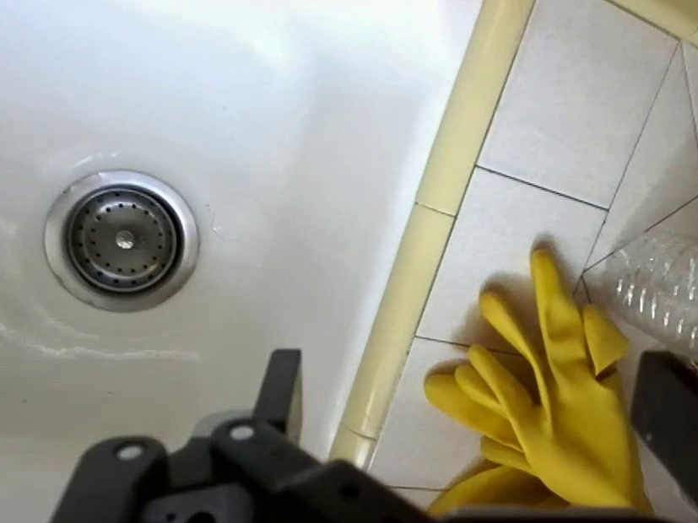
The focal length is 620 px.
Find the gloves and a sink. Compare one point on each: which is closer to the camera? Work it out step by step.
Gloves: at (576, 422), depth: about 38.2 cm
Sink: at (277, 202), depth: about 49.2 cm
Depths: 38.2 < 49.2
Closer: gloves
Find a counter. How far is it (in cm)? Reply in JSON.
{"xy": [555, 92], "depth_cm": 36.1}
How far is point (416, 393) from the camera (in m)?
0.41
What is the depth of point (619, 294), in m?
0.42
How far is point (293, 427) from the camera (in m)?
0.14
